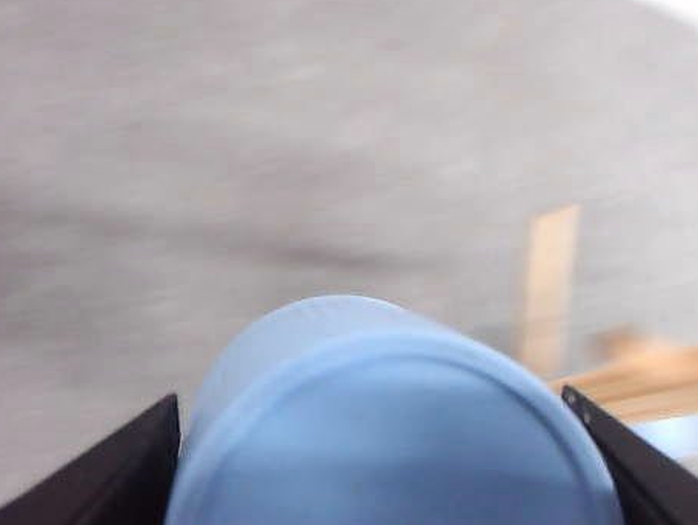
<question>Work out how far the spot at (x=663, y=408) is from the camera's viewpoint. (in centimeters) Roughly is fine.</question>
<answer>27 centimeters.</answer>
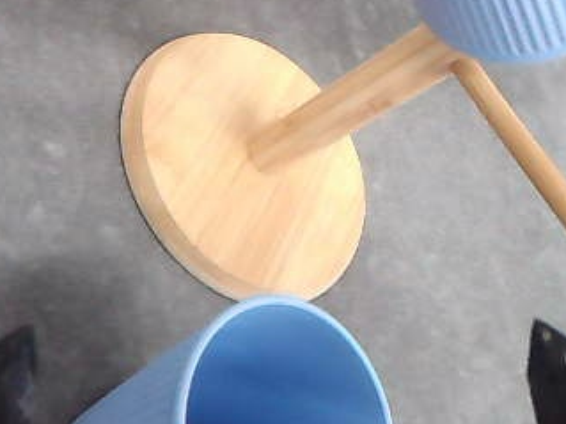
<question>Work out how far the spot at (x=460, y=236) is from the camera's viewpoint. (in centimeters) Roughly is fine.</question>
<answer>53 centimeters.</answer>
